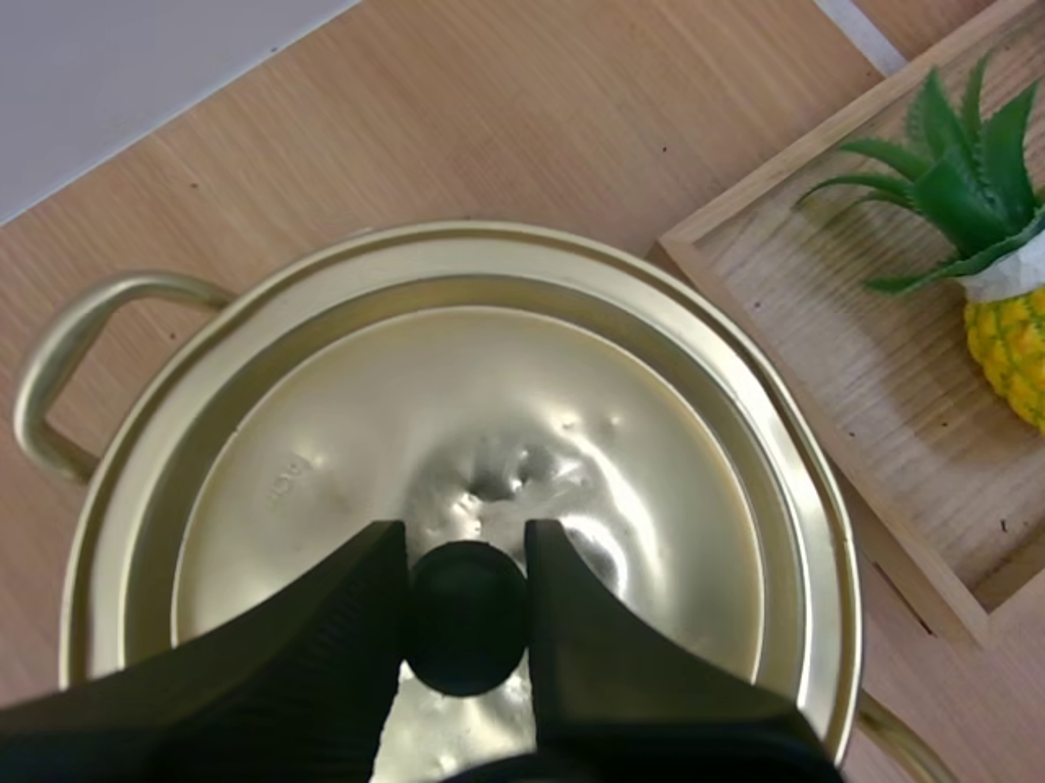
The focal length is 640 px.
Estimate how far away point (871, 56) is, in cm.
24.6
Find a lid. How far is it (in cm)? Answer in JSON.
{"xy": [451, 379], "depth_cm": 15.0}
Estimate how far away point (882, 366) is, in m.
0.22
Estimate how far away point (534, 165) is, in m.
0.23
